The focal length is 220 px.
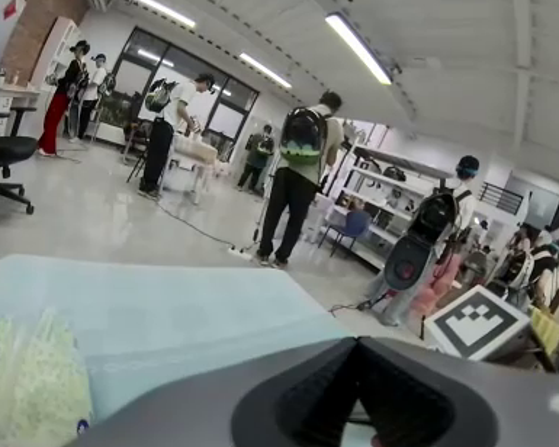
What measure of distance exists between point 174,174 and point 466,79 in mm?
5030

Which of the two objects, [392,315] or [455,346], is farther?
[392,315]

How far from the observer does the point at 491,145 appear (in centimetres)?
222.4

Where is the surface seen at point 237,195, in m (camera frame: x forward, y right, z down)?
(4.665, -0.874, -0.580)

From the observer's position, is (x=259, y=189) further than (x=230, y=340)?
Yes

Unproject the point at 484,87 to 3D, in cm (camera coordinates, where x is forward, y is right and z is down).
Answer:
(164.1, 231.0, -177.0)

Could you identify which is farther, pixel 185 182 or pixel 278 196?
pixel 185 182

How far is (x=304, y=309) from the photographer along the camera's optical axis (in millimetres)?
480

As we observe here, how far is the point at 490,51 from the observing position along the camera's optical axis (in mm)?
1168

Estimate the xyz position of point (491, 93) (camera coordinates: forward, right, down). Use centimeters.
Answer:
(162.6, 242.9, -172.1)

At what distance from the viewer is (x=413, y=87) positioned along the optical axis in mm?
2640

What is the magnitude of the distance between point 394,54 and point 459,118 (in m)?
1.54

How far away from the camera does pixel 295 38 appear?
119.68 inches

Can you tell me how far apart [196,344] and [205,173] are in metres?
3.05

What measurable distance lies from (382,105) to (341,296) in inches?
150.41

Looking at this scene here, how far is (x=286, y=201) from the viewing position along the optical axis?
2.04 meters

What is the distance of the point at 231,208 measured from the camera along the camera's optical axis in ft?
11.91

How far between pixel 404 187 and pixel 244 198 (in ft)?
10.36

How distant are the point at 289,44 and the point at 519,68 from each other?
11.425 ft

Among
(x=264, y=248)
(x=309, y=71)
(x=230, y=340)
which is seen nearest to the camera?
(x=230, y=340)

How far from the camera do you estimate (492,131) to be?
2.19 metres

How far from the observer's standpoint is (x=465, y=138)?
2584 mm

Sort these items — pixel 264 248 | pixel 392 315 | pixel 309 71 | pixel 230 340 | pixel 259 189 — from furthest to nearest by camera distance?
1. pixel 259 189
2. pixel 309 71
3. pixel 264 248
4. pixel 392 315
5. pixel 230 340
